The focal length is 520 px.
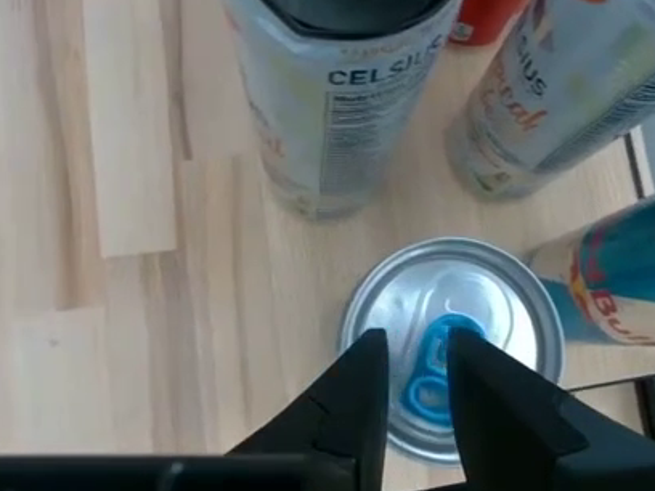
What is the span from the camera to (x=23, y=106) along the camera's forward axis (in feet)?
1.011

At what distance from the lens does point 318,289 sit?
24.9 centimetres

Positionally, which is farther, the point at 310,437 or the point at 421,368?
the point at 421,368

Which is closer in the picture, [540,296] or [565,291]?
[540,296]

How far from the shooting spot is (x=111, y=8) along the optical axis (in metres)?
0.320

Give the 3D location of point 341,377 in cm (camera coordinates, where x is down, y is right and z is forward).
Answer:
(2.0, 0.2, 7.9)

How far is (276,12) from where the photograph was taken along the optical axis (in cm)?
10.4

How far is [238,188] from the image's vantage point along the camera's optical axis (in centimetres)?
30.4

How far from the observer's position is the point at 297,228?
0.255m

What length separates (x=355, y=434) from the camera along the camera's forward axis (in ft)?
0.204

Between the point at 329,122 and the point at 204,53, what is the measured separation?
210 millimetres

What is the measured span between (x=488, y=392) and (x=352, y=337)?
4.6 centimetres

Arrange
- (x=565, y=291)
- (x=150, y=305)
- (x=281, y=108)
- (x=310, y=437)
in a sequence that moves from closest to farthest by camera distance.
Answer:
(x=310, y=437) < (x=281, y=108) < (x=565, y=291) < (x=150, y=305)

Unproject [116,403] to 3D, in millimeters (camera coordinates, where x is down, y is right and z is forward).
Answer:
(84, -111, 282)

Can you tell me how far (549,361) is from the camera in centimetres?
11.3

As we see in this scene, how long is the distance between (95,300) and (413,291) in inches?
8.93

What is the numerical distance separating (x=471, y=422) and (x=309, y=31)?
7.9 centimetres

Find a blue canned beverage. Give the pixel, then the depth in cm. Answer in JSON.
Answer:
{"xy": [427, 365], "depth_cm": 11.0}
